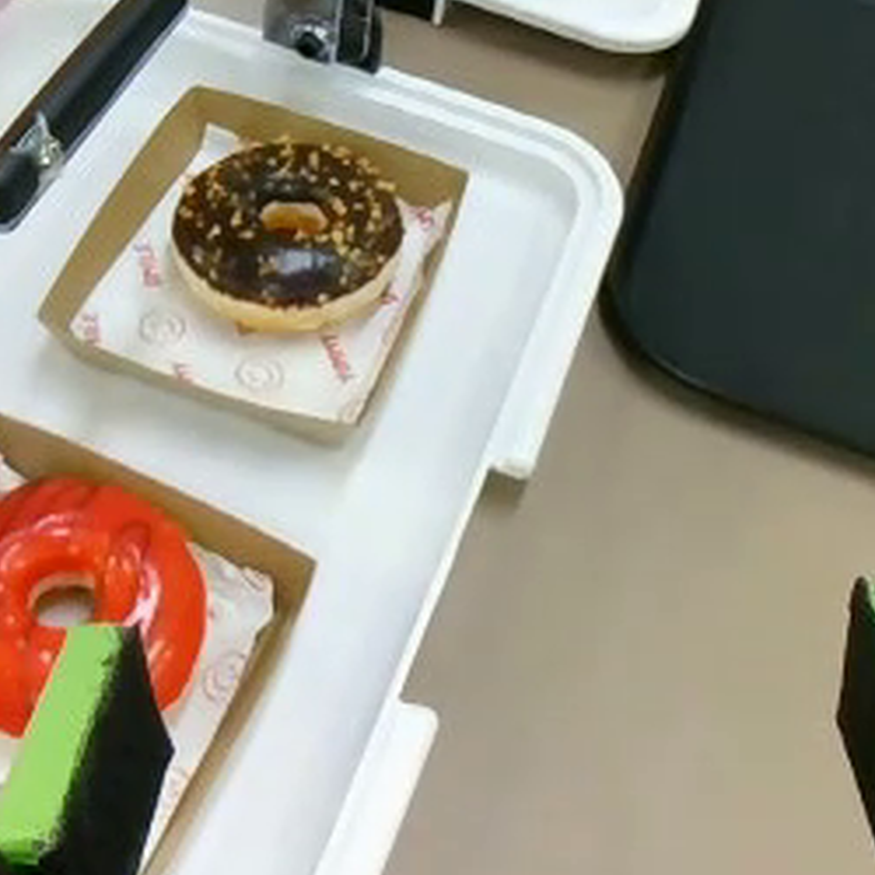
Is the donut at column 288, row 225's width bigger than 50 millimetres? Yes.
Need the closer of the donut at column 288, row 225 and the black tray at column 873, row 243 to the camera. The donut is nearer the lens.
